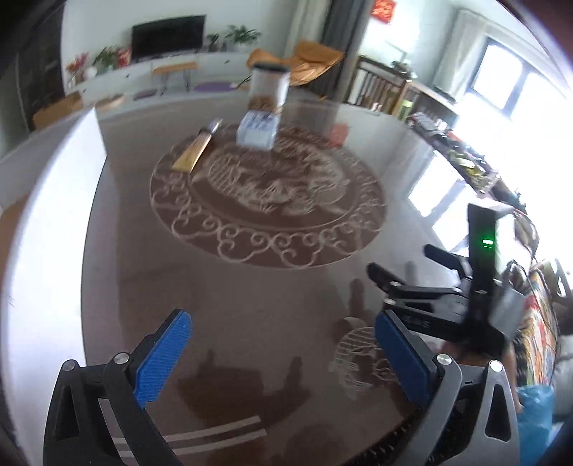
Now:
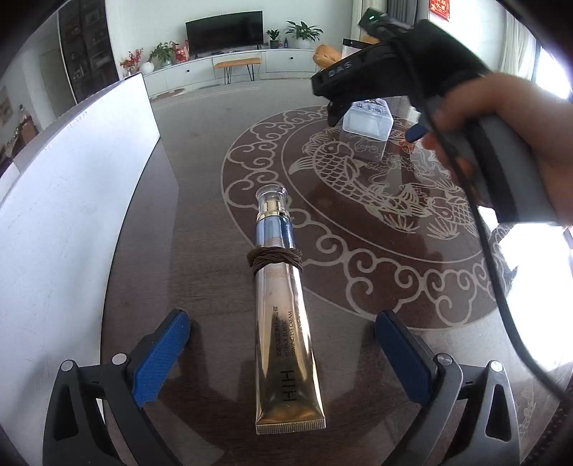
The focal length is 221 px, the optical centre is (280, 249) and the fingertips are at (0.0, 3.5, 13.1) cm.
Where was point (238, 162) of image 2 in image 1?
[160, 178]
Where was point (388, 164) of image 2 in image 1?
[265, 167]
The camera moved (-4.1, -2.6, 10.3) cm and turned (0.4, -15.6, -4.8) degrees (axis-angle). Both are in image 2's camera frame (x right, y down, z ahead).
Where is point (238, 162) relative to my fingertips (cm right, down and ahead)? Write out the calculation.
In image 1: (160, 178)
Lens distortion: too large to triangulate
Depth ~ 19.5 cm
Right of the camera ~ -3.9 cm
Down from the camera ~ -8.1 cm
Offset = (right, down, depth) - fingertips = (-3.9, -8.1, 19.5) - (0.0, 3.5, 13.1) = (-3.9, -11.6, 6.4) cm
Is that point where the fingertips would close? no
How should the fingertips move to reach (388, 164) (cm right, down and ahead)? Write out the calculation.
In image 1: (265, 167)
Lens distortion: too large to triangulate
Depth ~ 19.8 cm
Right of the camera ~ 11.3 cm
Down from the camera ~ -8.8 cm
Offset = (right, down, depth) - fingertips = (11.3, -8.8, 19.8) - (0.0, 3.5, 13.1) = (11.3, -12.3, 6.7) cm
Is that point where the fingertips would close? no
